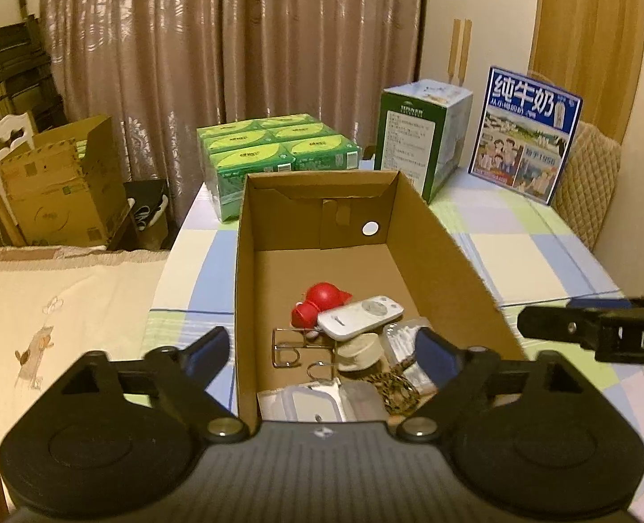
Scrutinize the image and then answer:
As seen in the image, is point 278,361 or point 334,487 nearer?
point 334,487

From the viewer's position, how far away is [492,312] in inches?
10.15

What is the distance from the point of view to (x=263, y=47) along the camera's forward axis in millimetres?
1189

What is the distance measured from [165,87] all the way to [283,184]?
4.209 feet

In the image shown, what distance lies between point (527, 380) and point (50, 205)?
4.034 ft

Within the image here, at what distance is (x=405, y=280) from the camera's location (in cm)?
45.1

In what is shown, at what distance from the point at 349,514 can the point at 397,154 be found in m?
0.616

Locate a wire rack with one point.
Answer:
[291, 349]

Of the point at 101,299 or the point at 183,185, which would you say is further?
the point at 183,185

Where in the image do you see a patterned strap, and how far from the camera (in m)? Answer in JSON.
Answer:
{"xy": [396, 388], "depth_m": 0.309}

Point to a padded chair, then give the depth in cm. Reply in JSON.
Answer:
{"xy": [592, 181], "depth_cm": 73.4}

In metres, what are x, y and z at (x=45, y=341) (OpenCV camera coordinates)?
(-0.702, 0.211, 0.609)

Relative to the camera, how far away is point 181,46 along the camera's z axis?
3.779 ft

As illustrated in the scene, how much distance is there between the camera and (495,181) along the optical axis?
71.5cm

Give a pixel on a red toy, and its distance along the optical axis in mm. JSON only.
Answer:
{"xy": [315, 303], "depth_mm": 373}

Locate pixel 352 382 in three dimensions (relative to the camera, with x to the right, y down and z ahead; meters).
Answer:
(0.030, 0.123, 0.322)

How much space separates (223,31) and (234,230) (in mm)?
1109

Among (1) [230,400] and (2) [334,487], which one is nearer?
(2) [334,487]

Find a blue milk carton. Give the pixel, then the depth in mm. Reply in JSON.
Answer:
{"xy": [528, 131], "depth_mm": 601}

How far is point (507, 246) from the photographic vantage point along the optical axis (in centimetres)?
53.5

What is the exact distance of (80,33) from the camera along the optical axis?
99.9 cm

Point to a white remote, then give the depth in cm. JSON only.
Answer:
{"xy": [360, 317], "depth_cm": 35.5}

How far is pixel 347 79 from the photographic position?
52.33 inches
